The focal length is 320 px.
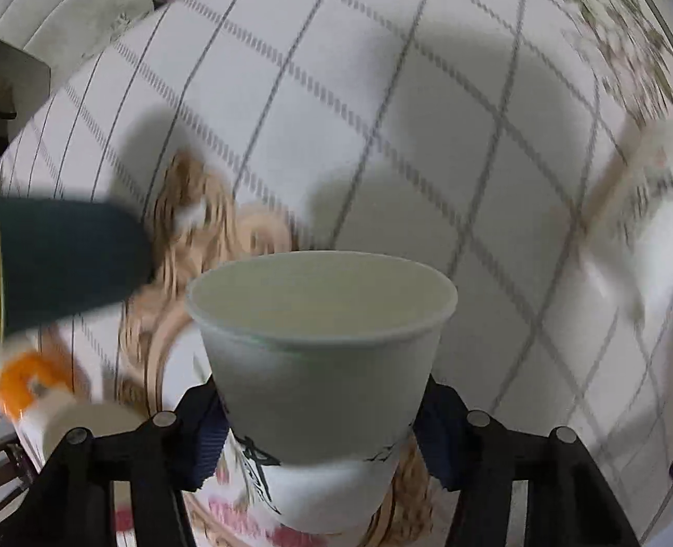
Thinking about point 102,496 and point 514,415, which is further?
point 514,415

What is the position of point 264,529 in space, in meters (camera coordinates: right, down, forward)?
(-0.059, 0.223, 0.206)

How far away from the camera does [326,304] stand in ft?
0.272

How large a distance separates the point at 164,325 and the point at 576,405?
0.943 feet

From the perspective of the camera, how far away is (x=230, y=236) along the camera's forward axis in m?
0.176

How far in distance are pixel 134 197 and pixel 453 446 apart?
0.733 feet

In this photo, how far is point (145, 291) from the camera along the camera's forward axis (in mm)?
189

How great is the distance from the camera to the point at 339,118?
0.160m

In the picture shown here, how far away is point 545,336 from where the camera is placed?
0.518 ft

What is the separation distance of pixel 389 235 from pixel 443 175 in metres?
0.043

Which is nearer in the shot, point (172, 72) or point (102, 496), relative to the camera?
point (102, 496)

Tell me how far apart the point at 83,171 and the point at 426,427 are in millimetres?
282

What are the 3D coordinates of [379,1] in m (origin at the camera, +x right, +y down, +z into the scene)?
(0.030, -0.171, 0.146)

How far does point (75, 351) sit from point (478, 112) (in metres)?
0.357

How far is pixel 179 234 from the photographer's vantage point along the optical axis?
0.178m

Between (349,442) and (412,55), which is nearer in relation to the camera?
(349,442)

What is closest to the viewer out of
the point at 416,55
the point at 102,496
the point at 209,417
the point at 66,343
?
the point at 102,496

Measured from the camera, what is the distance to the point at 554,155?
0.145 meters

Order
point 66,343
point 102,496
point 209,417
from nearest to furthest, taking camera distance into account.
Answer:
point 102,496 → point 209,417 → point 66,343

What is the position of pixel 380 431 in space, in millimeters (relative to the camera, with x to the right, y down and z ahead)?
(12, 41, 76)

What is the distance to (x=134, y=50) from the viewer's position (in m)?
0.170

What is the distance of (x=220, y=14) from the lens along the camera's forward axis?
0.159 meters

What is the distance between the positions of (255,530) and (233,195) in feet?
0.902
